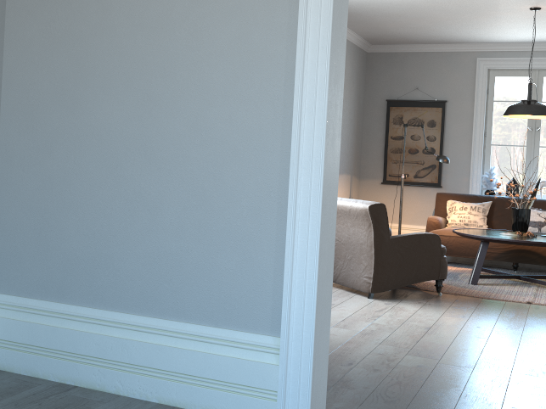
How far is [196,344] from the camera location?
10.6ft

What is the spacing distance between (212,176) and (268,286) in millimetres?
519

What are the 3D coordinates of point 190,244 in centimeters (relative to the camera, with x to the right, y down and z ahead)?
(-36, 17, 325)

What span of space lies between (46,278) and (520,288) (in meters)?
5.17

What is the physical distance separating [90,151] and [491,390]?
228cm

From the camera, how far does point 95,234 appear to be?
11.2 ft

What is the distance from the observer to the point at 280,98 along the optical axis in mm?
3084

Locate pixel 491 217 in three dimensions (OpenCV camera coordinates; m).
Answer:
(2.58, 0.15, 9.17)

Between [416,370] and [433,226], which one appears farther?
[433,226]

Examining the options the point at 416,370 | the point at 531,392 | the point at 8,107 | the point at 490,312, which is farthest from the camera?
the point at 490,312

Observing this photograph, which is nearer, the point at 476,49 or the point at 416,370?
the point at 416,370

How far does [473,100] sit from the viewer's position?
386 inches

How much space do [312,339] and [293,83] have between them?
3.40 feet

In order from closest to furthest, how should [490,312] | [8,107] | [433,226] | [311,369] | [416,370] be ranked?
[311,369] < [8,107] < [416,370] < [490,312] < [433,226]

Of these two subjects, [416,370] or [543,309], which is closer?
[416,370]

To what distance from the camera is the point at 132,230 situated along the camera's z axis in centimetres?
335

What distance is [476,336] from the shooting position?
5.11 m

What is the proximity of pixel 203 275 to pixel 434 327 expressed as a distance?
2.55m

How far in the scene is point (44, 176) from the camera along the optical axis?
3514 mm

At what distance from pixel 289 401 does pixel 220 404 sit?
0.30m

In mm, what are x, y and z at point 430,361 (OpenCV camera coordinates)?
(881, 880, 4345)

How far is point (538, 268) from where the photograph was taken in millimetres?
9187

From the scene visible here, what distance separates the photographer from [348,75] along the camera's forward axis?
948cm
